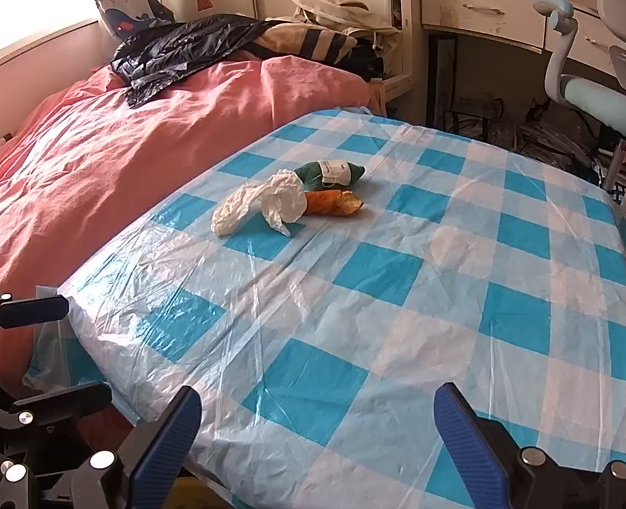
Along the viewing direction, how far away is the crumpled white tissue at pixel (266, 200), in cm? The camera is 30.2 cm from the crumpled white tissue at pixel (266, 200).
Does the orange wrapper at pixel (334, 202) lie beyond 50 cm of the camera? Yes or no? No
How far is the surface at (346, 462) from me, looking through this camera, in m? Depth: 0.144 m.
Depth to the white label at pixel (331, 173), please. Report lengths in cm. I'd estimate 33.2 cm.
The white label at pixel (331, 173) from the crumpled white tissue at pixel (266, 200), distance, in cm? About 7.4 cm apart.
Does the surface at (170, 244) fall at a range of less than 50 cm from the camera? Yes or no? Yes
